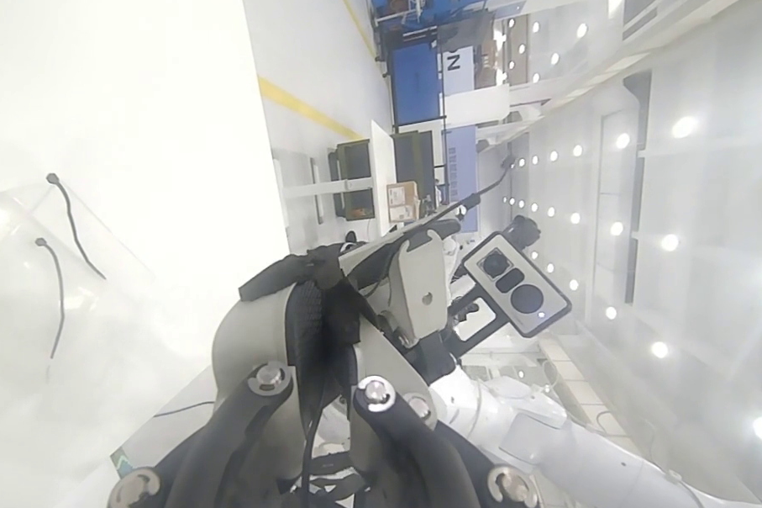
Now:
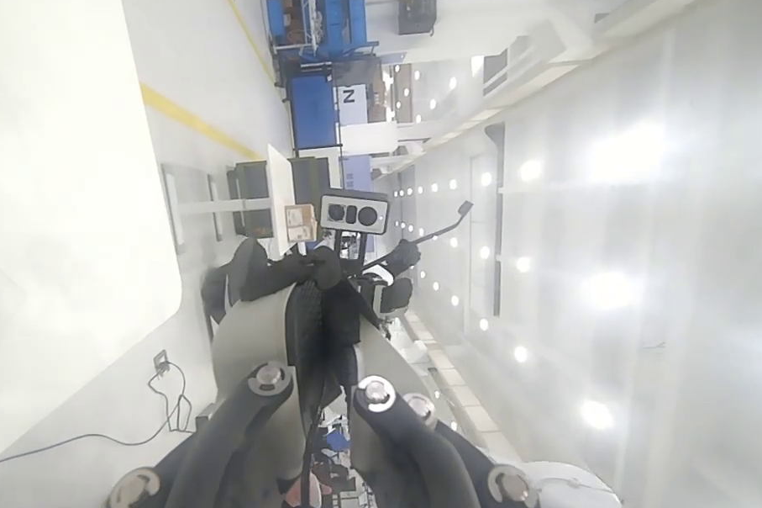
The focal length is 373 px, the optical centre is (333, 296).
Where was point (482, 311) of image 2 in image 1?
[610, 298]
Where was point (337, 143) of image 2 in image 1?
[440, 115]
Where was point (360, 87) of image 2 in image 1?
[467, 51]
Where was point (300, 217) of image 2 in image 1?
[402, 196]
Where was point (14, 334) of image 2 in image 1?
[145, 315]
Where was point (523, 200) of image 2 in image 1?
[674, 163]
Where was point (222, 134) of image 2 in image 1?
[322, 115]
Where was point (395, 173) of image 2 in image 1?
[505, 143]
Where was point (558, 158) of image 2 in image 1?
[727, 107]
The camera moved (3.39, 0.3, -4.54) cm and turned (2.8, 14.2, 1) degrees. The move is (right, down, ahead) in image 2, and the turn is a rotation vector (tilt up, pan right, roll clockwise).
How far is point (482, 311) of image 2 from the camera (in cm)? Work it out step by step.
Same point in image 1: (610, 298)
Lens distortion: small
With the camera's turn undone = (610, 298) rotated by (-2.8, -14.2, -1) degrees = (487, 311)
Shift in x = 487 − 482 = 5 px, too small to triangulate
Estimated depth ≈ 613.3 cm
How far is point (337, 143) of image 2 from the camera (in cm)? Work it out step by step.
Same point in image 1: (440, 115)
Lens distortion: small
With the camera's turn undone = (440, 115) rotated by (-2.8, -14.2, -1) degrees = (341, 142)
Shift in x = 341 − 337 = 4 px, too small to triangulate
Estimated depth ≈ 613.6 cm
